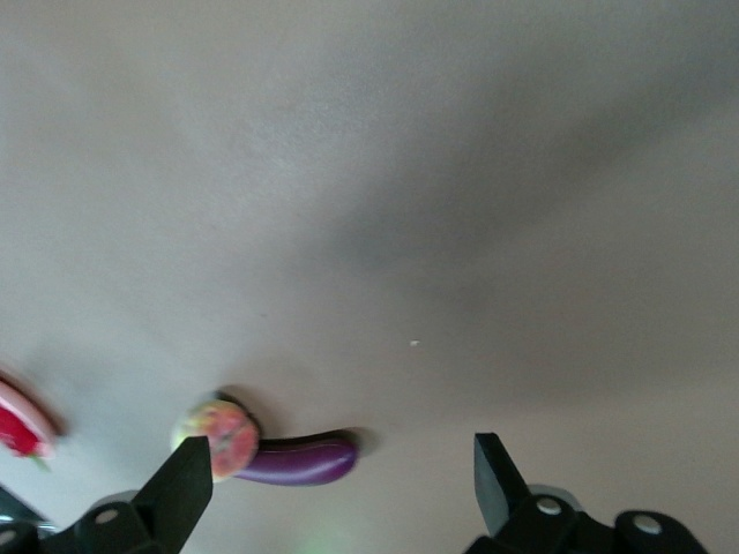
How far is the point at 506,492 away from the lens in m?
0.113

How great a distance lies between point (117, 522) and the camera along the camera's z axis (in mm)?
100

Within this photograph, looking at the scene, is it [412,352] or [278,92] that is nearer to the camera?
[278,92]

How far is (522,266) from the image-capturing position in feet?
0.808

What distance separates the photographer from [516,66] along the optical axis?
0.193m

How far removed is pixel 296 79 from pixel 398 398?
240mm

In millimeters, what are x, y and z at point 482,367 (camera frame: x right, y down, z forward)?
(74, 60, 300)

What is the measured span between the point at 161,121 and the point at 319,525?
0.489 m

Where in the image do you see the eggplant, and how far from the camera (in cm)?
(297, 457), 41.8 cm

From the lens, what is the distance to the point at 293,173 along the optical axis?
0.885 feet

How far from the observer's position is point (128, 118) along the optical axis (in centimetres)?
29.5

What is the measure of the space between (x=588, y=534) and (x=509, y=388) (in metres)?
0.207

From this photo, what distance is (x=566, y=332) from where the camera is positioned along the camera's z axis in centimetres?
26.0

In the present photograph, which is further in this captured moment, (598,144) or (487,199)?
(487,199)

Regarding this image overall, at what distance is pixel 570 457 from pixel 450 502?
0.457 feet

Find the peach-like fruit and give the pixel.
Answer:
(216, 439)

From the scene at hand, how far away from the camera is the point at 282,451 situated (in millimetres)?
439

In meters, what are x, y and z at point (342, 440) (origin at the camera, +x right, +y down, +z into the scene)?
(-0.027, 0.145, 0.400)

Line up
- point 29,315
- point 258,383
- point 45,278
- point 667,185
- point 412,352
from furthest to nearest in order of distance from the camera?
point 29,315 > point 45,278 > point 258,383 > point 412,352 > point 667,185
